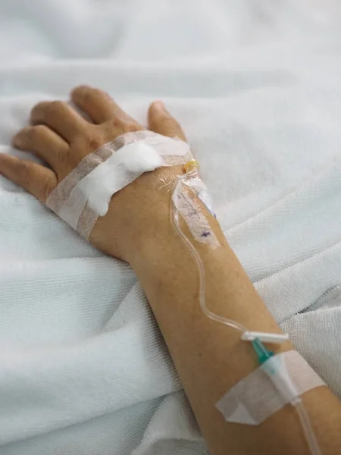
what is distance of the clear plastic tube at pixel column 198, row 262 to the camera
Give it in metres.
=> approximately 0.414 metres
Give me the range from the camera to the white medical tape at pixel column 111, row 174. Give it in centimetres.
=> approximately 45.3 centimetres
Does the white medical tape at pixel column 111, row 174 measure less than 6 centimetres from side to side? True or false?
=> true
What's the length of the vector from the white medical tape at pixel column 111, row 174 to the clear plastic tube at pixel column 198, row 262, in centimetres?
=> approximately 8.7 centimetres
